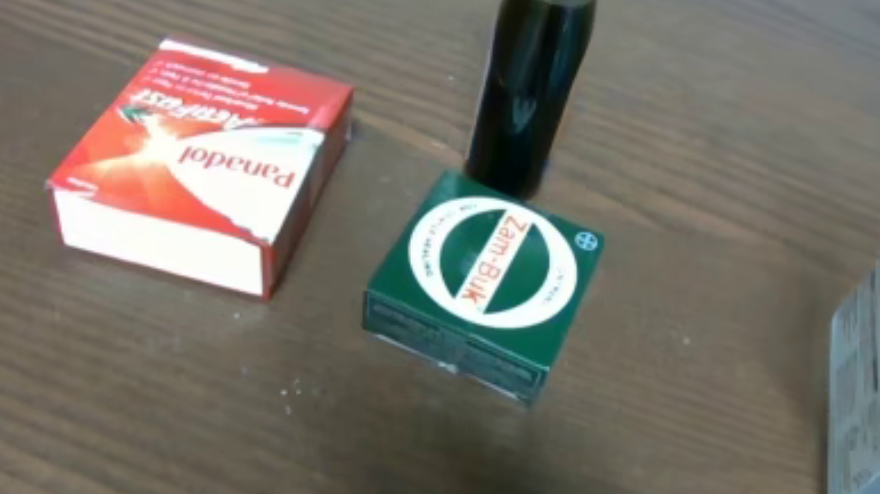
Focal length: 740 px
Toward the green box at (479, 283), the small dark bottle must move in the image in this vertical direction: down.
With the green box at (479, 283) as the reference, the red Panadol box at (190, 178) lies to the left in the picture.
In image terms, the vertical direction the green box at (479, 283) must move to reach the red Panadol box at (190, 178) is up.
If the robot picked up the small dark bottle, it would carry it to the red Panadol box at (190, 178) by moving it to the left in the frame.
